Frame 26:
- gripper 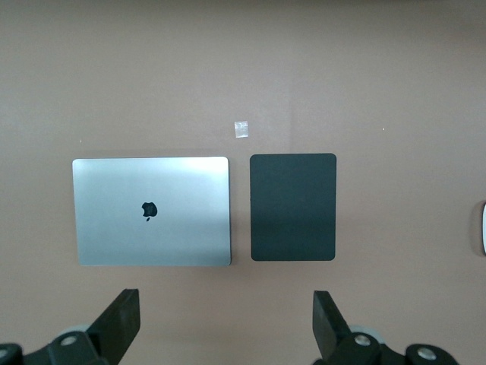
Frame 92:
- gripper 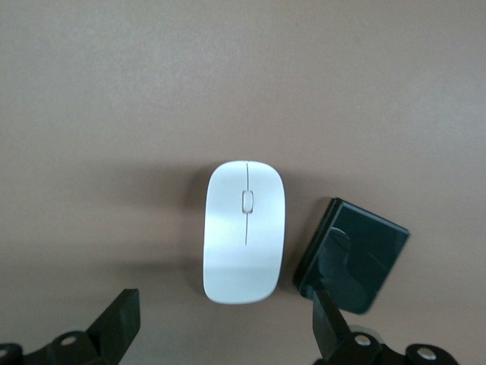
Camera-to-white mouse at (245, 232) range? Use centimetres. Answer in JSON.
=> {"value_cm": 21.2}
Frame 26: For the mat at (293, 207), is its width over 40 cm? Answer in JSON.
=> {"value": false}
